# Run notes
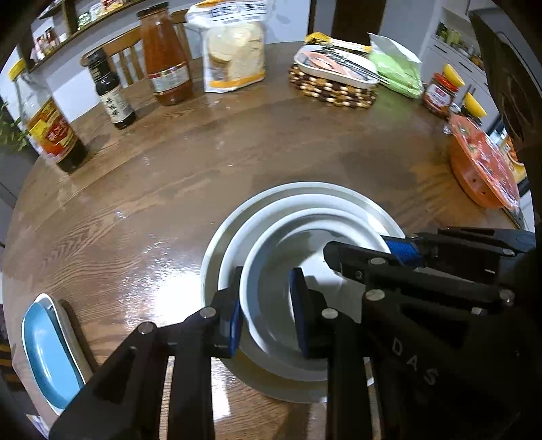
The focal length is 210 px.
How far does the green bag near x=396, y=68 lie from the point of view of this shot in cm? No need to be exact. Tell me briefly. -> It's about 28 cm away.
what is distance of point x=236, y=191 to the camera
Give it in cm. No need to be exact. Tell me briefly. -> Somewhere near 21 cm.
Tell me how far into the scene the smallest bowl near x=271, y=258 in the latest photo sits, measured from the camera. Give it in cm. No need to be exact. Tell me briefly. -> It's roughly 11 cm from the lens.
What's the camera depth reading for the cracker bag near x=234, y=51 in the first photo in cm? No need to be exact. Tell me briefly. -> The camera is 23 cm from the cracker bag near x=234, y=51 in the first photo.
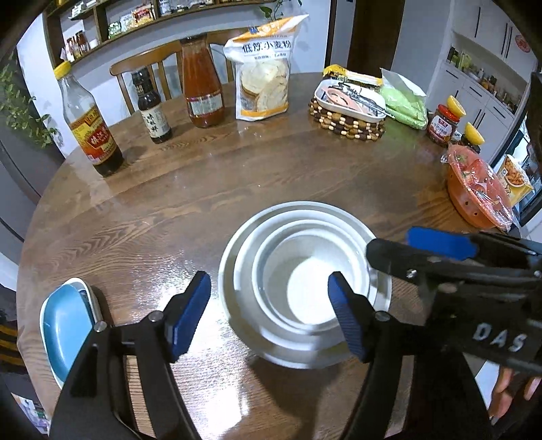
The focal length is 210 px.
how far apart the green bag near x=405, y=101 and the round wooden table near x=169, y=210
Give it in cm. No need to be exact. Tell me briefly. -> I'd say 53 cm.
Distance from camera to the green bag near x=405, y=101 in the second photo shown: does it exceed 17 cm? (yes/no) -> yes
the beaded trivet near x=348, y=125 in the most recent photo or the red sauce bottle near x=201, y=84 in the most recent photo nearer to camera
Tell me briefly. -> Pretty sure it's the red sauce bottle.
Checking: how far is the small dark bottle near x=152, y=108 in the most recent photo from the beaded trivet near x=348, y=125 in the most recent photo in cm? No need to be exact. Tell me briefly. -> Somewhere around 35 cm.
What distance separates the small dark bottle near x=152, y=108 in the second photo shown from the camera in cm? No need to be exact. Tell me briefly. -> Estimated at 28 cm.
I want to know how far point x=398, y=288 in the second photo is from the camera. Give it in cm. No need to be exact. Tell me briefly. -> About 20 cm from the camera.
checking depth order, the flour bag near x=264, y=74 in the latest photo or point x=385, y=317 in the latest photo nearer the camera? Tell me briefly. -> point x=385, y=317 in the latest photo
